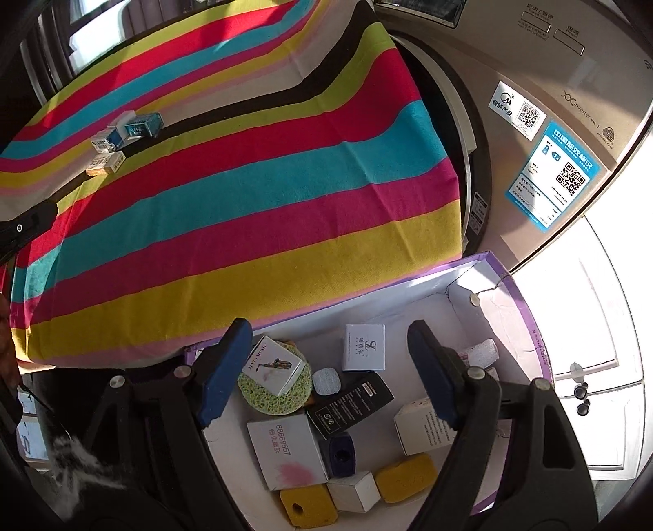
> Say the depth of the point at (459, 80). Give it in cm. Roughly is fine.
21
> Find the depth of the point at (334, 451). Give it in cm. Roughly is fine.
20
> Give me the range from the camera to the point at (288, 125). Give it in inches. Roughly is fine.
10
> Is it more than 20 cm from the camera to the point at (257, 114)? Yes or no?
Yes
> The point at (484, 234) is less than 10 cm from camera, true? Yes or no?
No
